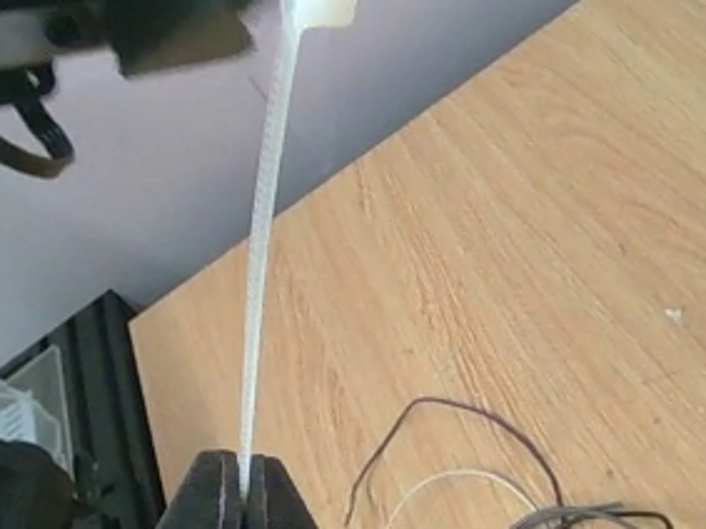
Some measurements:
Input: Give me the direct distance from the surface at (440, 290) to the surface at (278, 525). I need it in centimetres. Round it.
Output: 51
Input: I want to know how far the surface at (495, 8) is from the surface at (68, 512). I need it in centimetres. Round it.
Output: 51
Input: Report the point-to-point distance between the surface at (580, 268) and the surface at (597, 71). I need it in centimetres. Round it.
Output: 17
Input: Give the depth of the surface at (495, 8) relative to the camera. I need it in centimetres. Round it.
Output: 80
